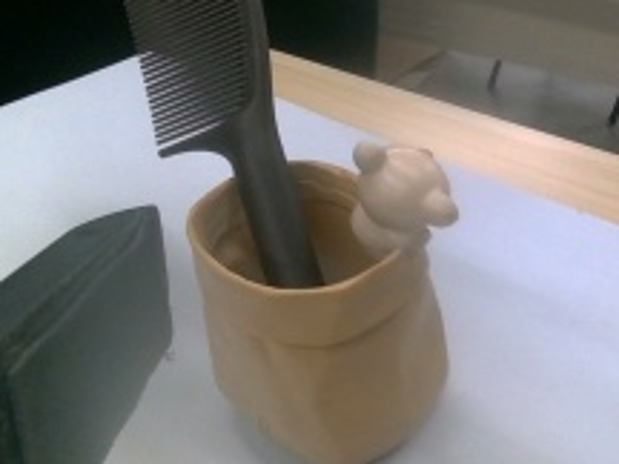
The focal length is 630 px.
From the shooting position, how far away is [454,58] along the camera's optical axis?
2.167 metres

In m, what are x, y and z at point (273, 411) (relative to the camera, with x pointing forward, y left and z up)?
(0.203, 0.010, -0.056)

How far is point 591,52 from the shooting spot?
1333 mm

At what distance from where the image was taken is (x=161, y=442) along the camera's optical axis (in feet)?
0.769

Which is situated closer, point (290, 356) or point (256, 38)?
point (290, 356)

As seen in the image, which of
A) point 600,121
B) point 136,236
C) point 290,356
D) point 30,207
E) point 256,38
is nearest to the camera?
point 136,236

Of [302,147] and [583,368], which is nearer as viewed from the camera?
[583,368]

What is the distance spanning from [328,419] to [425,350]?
38 millimetres

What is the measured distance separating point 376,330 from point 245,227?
70 mm

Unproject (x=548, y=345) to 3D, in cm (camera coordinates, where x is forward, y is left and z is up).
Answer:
(24.3, -9.6, -4.6)

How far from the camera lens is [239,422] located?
236mm

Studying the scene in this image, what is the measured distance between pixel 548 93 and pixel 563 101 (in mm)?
72

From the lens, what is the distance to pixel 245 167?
21.3cm

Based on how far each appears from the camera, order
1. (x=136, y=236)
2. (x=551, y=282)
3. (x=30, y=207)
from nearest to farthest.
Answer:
(x=136, y=236), (x=551, y=282), (x=30, y=207)

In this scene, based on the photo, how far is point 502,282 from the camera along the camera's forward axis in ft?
0.902

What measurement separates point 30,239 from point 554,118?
1.683m

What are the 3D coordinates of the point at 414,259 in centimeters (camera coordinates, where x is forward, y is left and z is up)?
(18.5, -3.2, -0.8)

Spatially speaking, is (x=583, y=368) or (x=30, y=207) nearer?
(x=583, y=368)

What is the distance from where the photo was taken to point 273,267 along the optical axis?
0.210m

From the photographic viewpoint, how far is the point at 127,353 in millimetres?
84

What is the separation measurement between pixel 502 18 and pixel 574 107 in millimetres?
498

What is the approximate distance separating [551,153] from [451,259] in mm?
154

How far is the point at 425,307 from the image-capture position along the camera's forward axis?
19.8 centimetres
